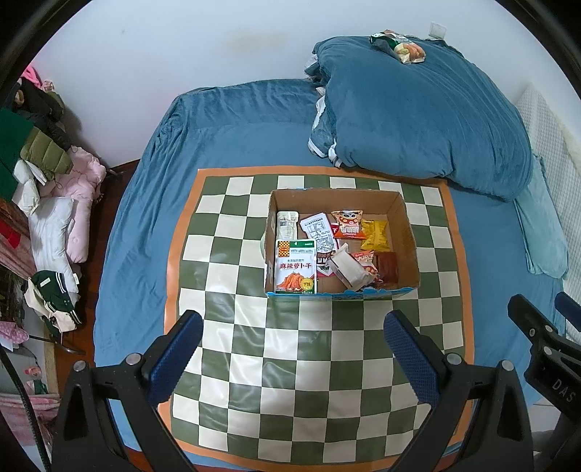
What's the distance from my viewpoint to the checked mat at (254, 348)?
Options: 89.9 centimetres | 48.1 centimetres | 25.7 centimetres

48.1 centimetres

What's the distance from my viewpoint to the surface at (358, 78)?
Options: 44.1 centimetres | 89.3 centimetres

44.1 centimetres

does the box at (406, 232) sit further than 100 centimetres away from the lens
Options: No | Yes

No

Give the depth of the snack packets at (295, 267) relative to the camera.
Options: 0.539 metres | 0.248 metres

0.539 metres

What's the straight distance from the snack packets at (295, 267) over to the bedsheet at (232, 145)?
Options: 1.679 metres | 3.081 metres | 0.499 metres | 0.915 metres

0.499 metres

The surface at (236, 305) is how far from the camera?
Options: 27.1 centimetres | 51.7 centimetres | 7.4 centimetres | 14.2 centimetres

51.7 centimetres

